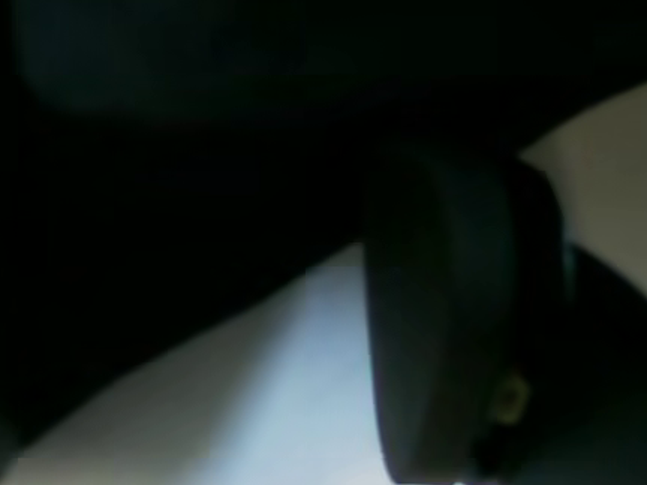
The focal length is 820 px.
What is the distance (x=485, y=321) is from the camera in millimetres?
80

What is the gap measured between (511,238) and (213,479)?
0.058 m

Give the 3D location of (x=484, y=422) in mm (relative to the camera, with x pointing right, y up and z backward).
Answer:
(16, -19, -88)

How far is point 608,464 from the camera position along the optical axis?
78 mm

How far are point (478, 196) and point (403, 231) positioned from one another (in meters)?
0.013

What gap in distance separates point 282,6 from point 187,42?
0.015 meters

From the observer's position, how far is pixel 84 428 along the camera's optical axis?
11.1 cm

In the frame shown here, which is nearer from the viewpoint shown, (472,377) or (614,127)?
(472,377)

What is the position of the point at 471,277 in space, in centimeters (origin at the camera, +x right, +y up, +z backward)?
(1.4, -0.3, -7.9)

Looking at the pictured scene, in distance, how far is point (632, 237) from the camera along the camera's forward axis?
0.427 ft

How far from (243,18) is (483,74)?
0.038 metres

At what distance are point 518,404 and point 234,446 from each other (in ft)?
0.147

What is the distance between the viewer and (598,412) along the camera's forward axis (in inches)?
3.07

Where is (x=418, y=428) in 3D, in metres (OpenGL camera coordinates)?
(0.010, -0.020, -0.087)

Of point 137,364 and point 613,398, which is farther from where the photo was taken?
point 137,364

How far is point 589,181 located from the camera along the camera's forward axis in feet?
0.427

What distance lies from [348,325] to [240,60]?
1.58 inches

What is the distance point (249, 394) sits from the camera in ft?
0.379

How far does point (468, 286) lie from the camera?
7.9cm

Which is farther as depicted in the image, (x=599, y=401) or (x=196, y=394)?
(x=196, y=394)

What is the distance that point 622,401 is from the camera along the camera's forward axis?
75 mm
